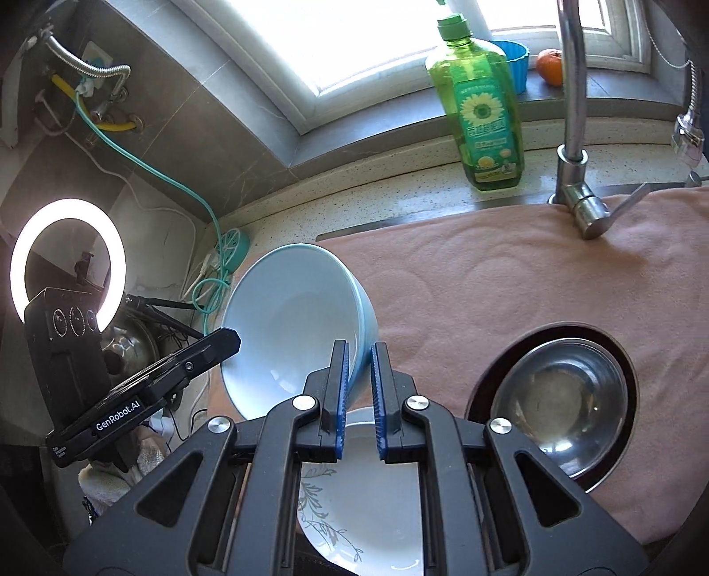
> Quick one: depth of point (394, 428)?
Roughly 72 mm.
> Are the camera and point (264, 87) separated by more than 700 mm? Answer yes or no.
No.
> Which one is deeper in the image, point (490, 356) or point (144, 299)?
Point (144, 299).
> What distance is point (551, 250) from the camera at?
Roughly 241 mm.
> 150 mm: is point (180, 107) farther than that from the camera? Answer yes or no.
Yes.
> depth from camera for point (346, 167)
Roughly 454 mm.
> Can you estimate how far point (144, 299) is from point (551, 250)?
Roughly 680 mm.
